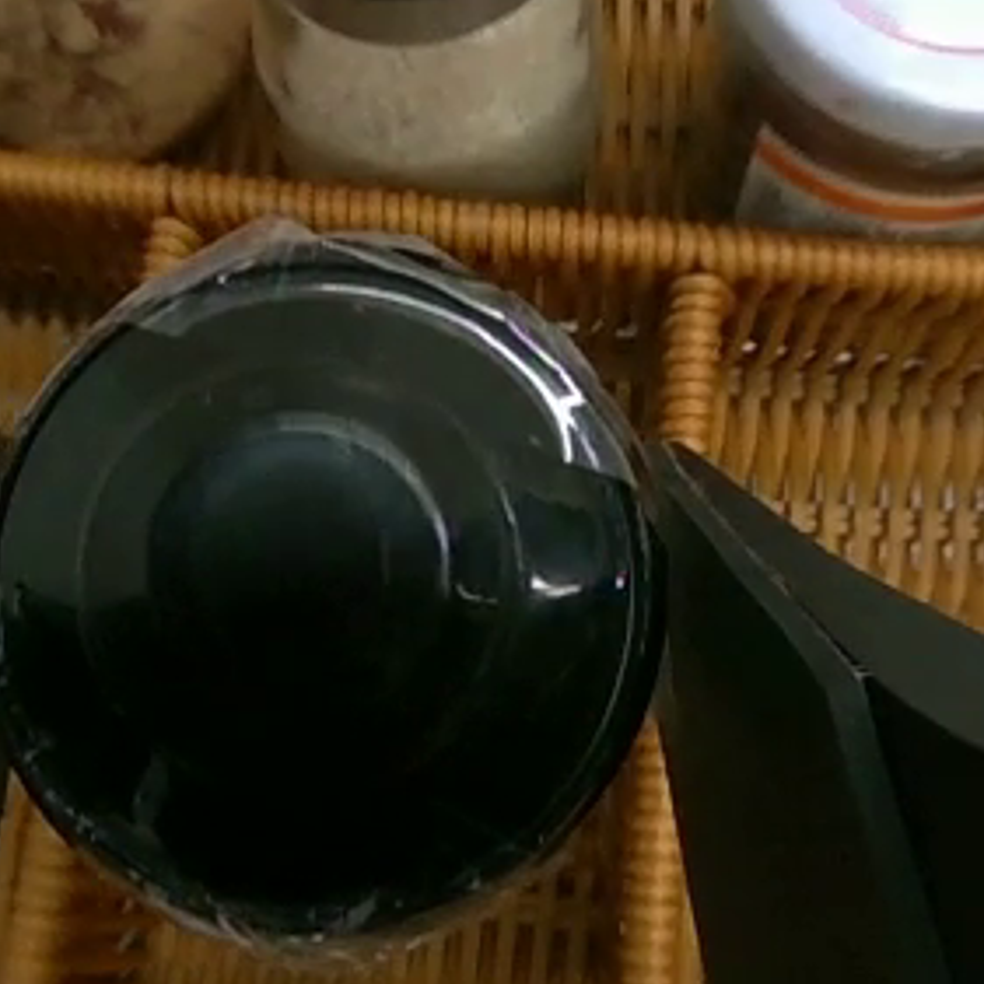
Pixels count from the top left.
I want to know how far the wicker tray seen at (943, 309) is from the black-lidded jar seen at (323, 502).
About 14.0 cm.
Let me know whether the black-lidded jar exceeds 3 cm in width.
Yes.
